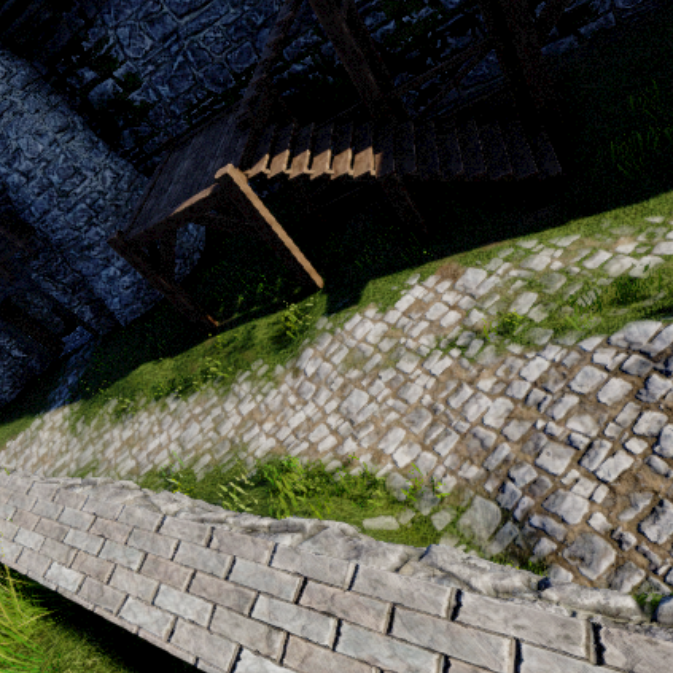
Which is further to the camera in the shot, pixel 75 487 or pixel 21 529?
pixel 75 487

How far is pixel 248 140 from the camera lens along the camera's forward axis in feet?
31.8

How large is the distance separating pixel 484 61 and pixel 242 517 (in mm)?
12164

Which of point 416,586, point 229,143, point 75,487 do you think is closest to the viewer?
point 416,586

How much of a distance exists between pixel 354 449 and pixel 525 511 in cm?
260

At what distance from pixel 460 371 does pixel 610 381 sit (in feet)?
6.54

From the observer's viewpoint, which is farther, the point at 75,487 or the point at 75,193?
the point at 75,193

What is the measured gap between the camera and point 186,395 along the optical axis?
11.3 meters

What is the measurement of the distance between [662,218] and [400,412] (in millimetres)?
4561

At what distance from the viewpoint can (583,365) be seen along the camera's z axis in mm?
6431

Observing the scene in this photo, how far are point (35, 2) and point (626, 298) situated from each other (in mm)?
13596

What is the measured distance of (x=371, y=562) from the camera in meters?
3.09

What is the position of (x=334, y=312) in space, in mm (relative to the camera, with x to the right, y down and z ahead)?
(-80, -469, 9918)

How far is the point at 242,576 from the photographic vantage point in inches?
81.2

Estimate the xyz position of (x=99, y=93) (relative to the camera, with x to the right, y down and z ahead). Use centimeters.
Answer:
(-646, -662, 1300)

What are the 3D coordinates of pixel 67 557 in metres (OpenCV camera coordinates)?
(-1.48, 1.22, 2.68)

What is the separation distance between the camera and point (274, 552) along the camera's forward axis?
206 centimetres

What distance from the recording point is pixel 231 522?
3.97 m

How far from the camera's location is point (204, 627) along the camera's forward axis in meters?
2.00

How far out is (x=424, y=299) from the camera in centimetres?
891

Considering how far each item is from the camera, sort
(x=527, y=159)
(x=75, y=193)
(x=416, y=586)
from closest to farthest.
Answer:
(x=416, y=586), (x=527, y=159), (x=75, y=193)

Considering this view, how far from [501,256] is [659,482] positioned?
4.34 m

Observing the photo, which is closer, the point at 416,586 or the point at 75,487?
the point at 416,586
